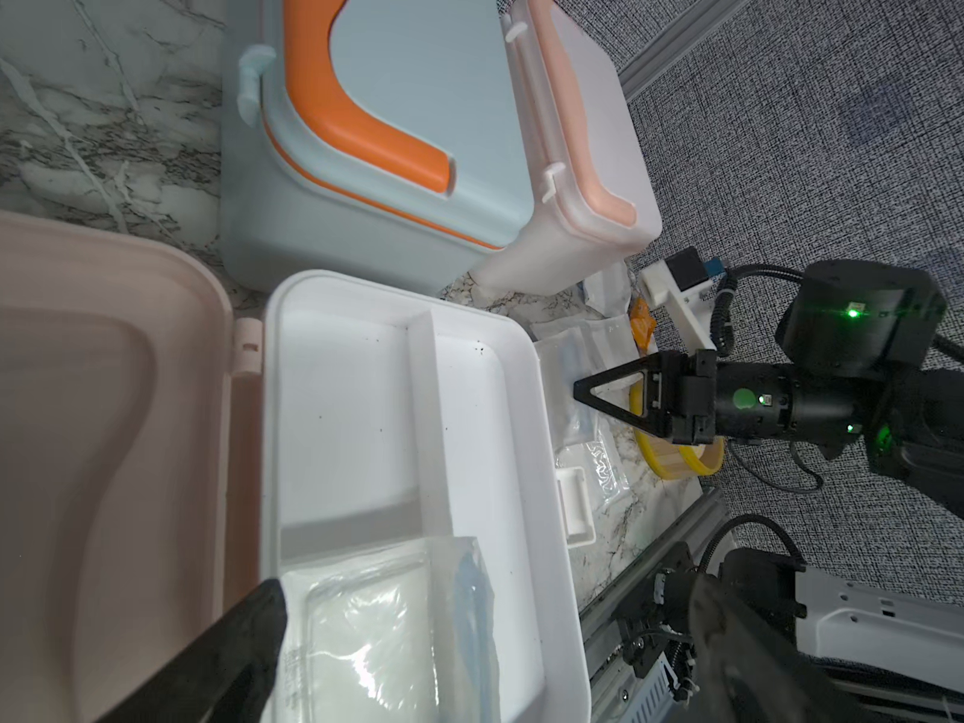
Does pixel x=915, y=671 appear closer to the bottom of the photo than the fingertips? Yes.
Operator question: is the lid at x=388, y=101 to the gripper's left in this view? Yes.
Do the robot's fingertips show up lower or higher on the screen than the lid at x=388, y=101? Lower.
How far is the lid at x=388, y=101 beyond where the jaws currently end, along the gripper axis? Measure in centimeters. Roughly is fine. 16 cm.
